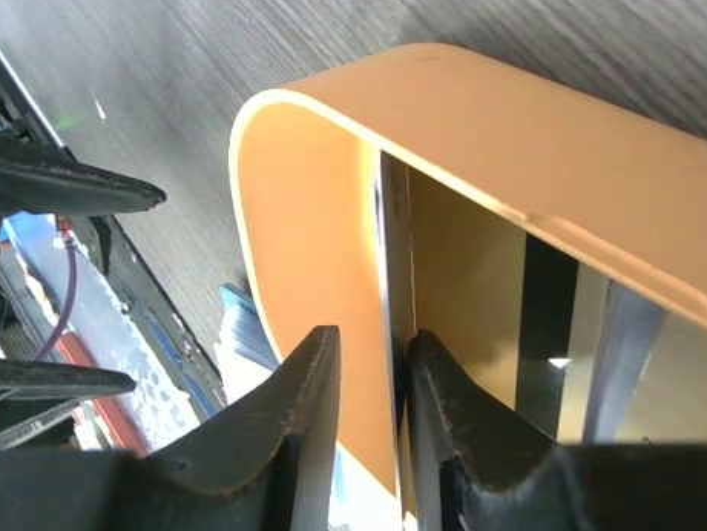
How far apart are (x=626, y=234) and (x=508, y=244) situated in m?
0.061

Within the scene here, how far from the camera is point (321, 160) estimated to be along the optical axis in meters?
0.156

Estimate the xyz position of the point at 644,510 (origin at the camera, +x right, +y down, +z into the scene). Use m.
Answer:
(0.014, 0.012, 0.031)

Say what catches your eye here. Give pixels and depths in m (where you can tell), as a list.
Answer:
- tan dish (660,252): 0.076 m
- credit card (394,252)

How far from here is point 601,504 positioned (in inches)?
1.26

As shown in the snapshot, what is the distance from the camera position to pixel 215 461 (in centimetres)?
7.6

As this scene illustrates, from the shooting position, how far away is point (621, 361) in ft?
0.415

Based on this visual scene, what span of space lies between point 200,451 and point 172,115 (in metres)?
0.231

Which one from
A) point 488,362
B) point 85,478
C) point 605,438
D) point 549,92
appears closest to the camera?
point 85,478

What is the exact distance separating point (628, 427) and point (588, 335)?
20 mm

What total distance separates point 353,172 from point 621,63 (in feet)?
0.231

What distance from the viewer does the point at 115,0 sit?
0.280m

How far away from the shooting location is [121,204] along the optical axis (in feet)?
0.857

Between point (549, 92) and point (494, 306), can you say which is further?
point (494, 306)

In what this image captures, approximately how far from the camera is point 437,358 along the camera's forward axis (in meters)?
0.118

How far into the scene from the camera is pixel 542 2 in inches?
4.62

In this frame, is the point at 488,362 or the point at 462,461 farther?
the point at 488,362

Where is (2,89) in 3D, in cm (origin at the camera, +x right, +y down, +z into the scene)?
(-27.1, -13.6, 52.2)
